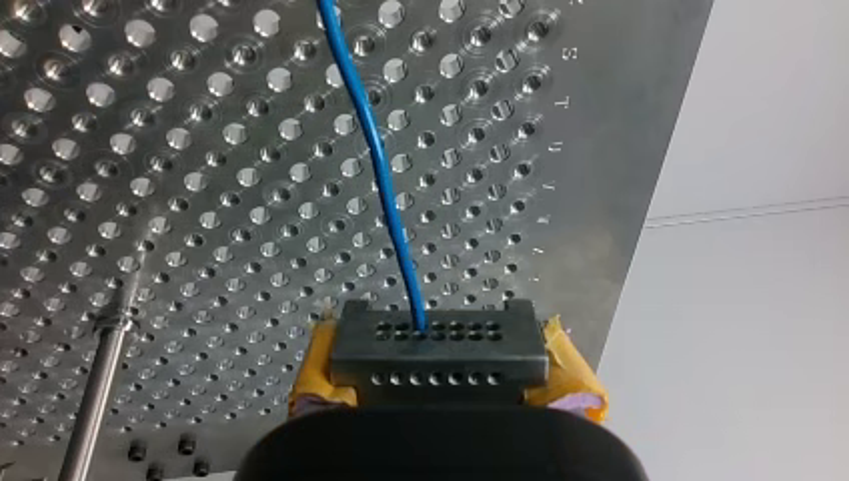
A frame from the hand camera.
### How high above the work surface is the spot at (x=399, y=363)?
135 millimeters

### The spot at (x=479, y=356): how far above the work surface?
137 millimeters

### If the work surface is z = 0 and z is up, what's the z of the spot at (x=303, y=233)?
0 millimeters

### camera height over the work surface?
198 millimeters

